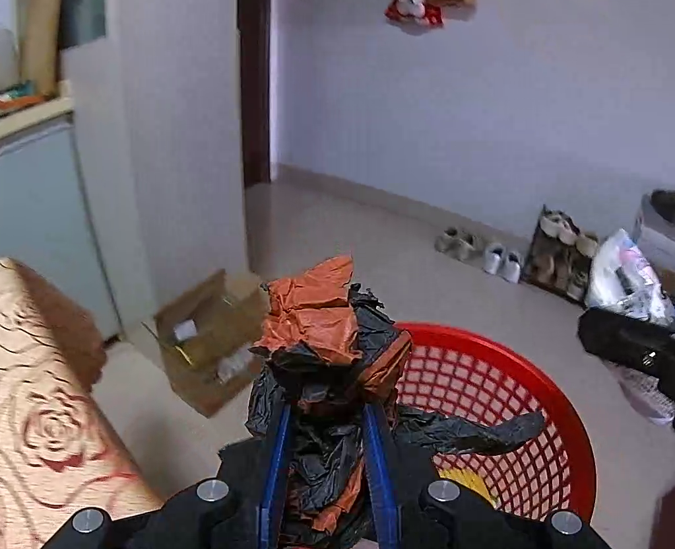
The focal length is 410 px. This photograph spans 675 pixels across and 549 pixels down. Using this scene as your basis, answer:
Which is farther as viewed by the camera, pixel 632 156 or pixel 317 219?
pixel 317 219

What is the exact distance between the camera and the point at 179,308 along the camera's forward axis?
96.6 cm

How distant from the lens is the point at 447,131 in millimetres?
1756

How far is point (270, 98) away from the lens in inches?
84.93

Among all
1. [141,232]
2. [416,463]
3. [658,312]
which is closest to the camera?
[416,463]

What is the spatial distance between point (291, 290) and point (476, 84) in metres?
1.79

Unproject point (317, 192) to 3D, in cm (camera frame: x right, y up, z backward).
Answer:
(-10.8, 45.6, -223.5)

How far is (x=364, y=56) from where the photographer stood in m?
1.79

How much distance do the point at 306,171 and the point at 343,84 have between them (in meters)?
0.58

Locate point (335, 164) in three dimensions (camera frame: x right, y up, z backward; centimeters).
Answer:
(-0.8, 60.4, -218.9)

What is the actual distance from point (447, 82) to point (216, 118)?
47.25 inches

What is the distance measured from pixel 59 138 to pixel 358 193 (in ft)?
5.22

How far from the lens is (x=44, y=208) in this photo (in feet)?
2.64

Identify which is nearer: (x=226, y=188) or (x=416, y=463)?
(x=416, y=463)

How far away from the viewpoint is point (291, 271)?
156.2 cm

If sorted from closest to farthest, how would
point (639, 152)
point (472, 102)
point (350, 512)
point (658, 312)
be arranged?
1. point (350, 512)
2. point (658, 312)
3. point (639, 152)
4. point (472, 102)

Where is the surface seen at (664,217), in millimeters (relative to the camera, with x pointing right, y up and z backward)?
(1258, 259, -1182)

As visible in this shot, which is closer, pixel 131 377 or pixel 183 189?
pixel 183 189

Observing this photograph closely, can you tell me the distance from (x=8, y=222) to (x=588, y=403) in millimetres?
1695

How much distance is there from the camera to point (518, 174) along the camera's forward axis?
1.65 meters

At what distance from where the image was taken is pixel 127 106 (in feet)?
2.18

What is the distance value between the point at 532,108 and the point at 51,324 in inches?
69.33

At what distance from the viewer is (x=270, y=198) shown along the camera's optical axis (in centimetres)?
213.9
